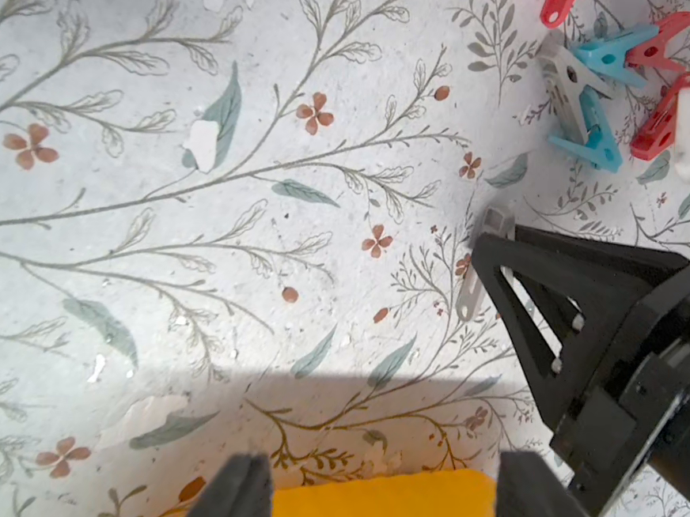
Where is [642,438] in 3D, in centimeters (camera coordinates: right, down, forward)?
(10.0, 5.6, 17.8)

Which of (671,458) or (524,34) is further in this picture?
(524,34)

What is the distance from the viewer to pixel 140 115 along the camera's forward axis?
163 millimetres

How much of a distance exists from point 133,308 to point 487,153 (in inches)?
6.16

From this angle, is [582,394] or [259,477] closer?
[259,477]

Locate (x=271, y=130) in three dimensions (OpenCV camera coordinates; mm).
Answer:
(-25, -42, 184)

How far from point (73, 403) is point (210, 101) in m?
0.104

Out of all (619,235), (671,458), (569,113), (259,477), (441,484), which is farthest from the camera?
(619,235)

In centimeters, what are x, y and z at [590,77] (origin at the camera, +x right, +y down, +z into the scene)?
(11.6, -8.0, 23.1)

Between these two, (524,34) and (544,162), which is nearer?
(524,34)

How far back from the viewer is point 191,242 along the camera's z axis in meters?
0.189

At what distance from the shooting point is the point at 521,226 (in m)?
0.248

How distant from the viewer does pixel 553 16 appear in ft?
0.713

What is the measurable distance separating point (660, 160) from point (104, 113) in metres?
0.308

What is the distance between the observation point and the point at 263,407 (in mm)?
235

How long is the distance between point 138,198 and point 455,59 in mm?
129

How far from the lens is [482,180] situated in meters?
0.243

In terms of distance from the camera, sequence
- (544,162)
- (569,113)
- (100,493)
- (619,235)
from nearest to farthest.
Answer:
(100,493)
(569,113)
(544,162)
(619,235)

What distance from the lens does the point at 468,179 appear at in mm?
239

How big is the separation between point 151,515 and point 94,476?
0.105 feet

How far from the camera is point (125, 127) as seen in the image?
0.163 metres

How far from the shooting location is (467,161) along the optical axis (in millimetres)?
233

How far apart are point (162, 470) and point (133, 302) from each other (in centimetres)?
7.1
